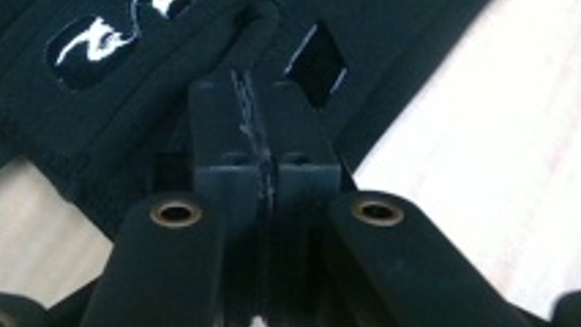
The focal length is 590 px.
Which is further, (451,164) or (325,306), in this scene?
(451,164)

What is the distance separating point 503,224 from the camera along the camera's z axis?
0.13m

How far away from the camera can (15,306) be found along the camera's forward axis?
6.0 centimetres

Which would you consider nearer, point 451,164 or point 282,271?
point 282,271

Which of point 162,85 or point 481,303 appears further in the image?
point 162,85

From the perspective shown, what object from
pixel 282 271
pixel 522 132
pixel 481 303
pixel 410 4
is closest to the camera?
pixel 481 303

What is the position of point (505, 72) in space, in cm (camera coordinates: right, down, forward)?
(4.5, -2.0, 13.4)

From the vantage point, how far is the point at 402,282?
0.219 feet

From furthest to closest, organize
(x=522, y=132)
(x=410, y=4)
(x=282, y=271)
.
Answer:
1. (x=522, y=132)
2. (x=410, y=4)
3. (x=282, y=271)

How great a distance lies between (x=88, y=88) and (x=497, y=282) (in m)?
0.09

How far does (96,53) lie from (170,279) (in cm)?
4.4

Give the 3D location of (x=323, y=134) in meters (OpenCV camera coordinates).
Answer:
(0.004, -0.004, 0.086)

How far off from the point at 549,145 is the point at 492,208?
0.02 metres

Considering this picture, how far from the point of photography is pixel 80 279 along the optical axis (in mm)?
102

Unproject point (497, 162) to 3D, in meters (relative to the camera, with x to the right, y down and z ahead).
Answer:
(0.043, -0.001, 0.132)

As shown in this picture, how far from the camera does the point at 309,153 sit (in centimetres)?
8.2

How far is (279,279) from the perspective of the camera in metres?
0.09

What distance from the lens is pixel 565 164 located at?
138 mm

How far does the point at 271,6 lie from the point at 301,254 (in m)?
0.04

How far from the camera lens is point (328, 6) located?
103 mm

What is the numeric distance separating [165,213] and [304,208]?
0.063 feet

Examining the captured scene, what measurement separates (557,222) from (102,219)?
0.10 m

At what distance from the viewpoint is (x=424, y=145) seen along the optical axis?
127mm
